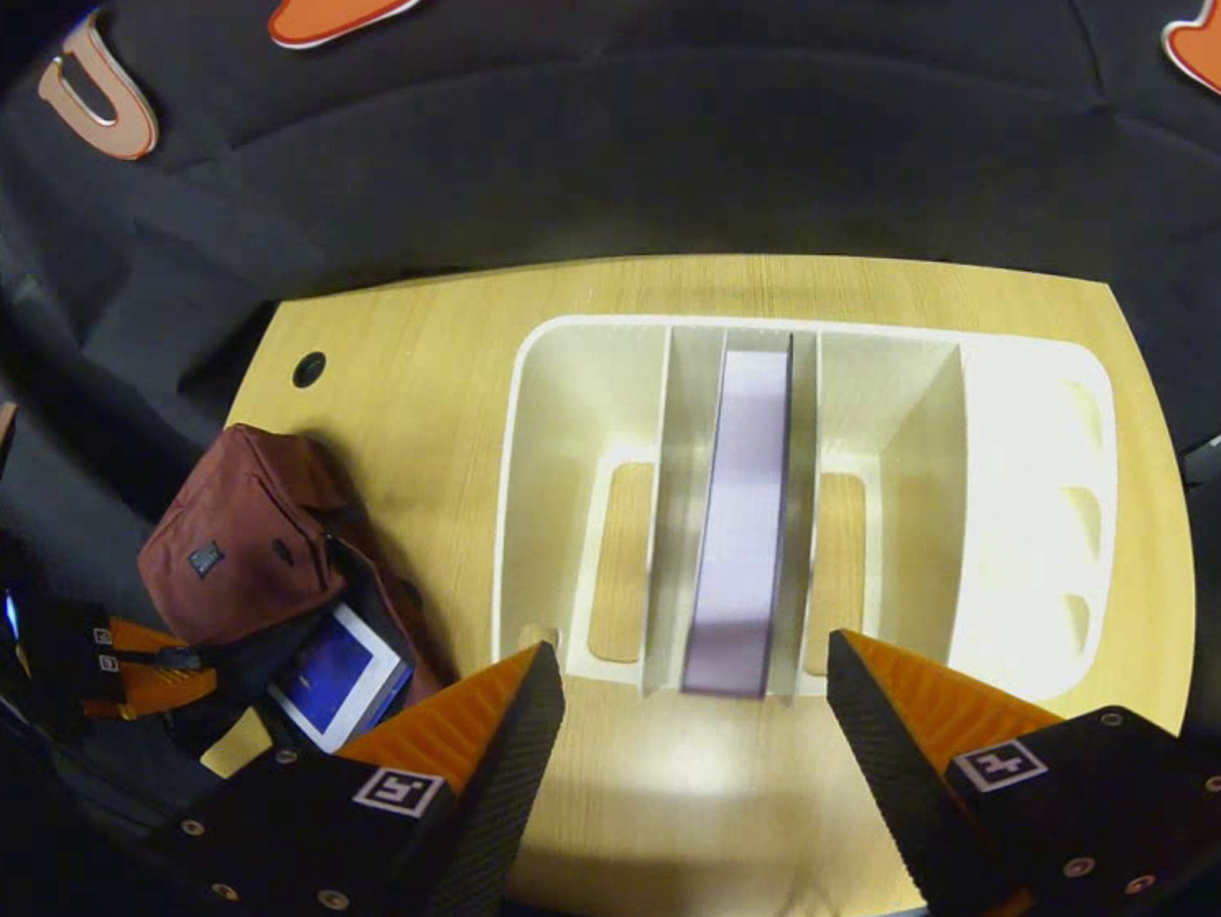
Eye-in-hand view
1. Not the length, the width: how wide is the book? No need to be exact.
I'd estimate 28 mm.
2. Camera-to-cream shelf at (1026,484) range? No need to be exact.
It's about 232 mm away.
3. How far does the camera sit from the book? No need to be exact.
About 181 mm from the camera.
